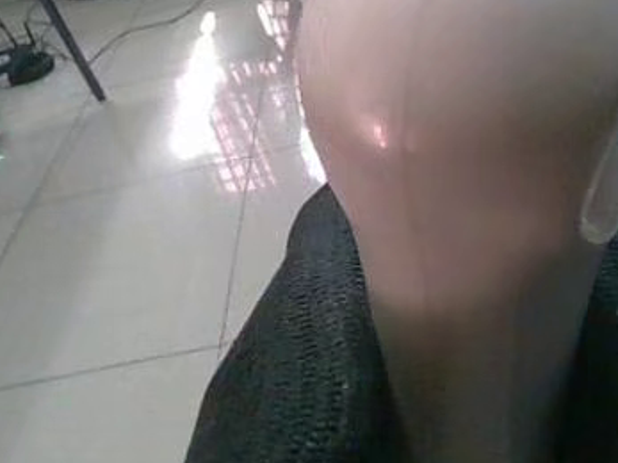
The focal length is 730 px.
1. how far apart point (590, 22) and point (510, 456)
Give it in centimetres.
4.3
2. What's the camera's distance to point (590, 22) (centimetres)?
6.2
3. Please report the distance between the lens and point (510, 456). Give it in centimetres.
7.2
4. How far off is point (349, 349) from whoever took this picture (centimetres)?
6.4
5. Looking at this photo, what's the depth of point (421, 24) (centimetres)?
6.4
6. Say how far point (563, 422) is from point (421, 24). Give it in centimetres.
4.2
7. Please give distance of point (357, 300) from point (349, 349). Give it in centimetres.
0.6
